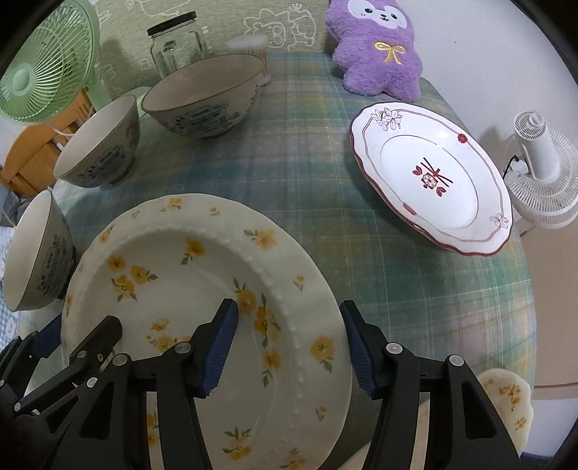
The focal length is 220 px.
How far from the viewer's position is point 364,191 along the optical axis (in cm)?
17.3

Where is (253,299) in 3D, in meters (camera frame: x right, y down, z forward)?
(-0.019, 0.028, 0.118)

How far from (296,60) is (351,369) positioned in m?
0.434

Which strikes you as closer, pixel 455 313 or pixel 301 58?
pixel 455 313

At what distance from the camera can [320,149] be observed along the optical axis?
193 mm

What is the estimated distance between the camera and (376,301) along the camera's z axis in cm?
13.8

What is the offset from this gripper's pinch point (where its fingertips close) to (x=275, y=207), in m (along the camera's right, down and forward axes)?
(-0.010, -0.067, 0.041)

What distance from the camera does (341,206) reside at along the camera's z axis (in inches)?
6.60

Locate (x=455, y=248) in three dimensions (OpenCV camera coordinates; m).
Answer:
(0.111, 0.001, 0.116)

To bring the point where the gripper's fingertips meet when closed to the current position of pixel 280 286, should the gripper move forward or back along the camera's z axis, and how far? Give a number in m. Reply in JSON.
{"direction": "back", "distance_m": 0.023}

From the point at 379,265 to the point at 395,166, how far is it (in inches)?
3.73

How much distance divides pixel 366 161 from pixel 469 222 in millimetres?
114

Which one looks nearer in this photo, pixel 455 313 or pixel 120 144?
pixel 455 313

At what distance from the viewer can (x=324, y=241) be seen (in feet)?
0.515

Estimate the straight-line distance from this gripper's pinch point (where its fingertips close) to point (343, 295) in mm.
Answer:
38

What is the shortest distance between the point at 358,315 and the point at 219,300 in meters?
0.080

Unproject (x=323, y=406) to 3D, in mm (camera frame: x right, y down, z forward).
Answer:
(16, 73, 82)

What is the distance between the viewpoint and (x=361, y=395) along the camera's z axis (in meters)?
0.114

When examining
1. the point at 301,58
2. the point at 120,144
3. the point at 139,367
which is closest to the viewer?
the point at 139,367

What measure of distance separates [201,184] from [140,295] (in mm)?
108

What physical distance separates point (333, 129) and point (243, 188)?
114 millimetres

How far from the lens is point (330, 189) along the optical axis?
0.573 feet

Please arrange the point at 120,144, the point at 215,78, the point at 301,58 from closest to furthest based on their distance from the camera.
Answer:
the point at 120,144 < the point at 215,78 < the point at 301,58

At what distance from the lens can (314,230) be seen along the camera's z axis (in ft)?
0.527

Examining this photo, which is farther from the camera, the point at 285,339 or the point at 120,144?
the point at 120,144

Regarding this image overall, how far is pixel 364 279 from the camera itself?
14.5 cm

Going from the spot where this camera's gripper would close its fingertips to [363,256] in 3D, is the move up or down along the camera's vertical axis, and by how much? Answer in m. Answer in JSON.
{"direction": "up", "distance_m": 0.030}
